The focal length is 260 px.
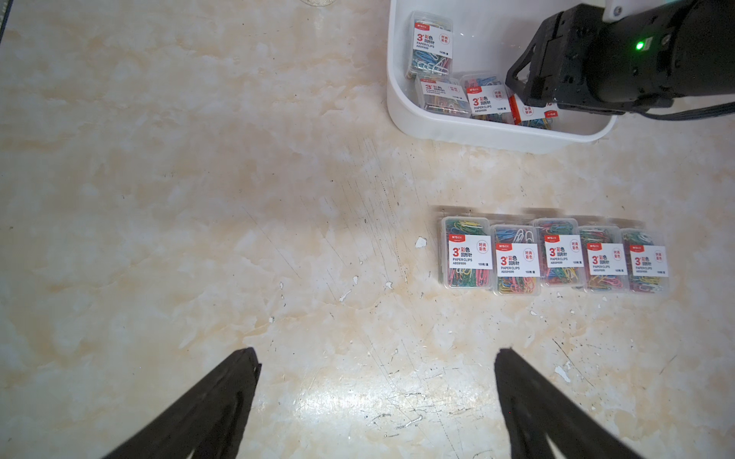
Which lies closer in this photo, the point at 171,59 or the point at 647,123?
the point at 171,59

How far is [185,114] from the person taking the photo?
0.885ft

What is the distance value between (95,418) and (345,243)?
260mm

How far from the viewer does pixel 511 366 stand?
3.29 inches

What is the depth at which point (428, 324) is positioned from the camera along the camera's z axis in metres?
0.268

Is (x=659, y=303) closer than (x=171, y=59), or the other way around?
(x=171, y=59)

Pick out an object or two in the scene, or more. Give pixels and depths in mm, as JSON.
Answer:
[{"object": "storage box", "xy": [477, 132], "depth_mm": 262}]

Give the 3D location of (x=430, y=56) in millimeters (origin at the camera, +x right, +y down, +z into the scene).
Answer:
(67, -172, 284)

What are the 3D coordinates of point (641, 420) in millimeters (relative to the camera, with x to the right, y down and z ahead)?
(294, 201, 277)

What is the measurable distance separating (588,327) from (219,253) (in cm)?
40.2

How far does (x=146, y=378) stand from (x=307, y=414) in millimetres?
149

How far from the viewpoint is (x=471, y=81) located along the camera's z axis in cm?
29.0

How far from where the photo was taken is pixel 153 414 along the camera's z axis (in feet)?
0.751

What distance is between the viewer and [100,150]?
0.255 metres

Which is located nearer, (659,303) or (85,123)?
(85,123)

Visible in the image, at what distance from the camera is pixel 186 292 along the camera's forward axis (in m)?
0.246

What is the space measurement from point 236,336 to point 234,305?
2.7 centimetres

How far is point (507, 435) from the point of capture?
0.260m
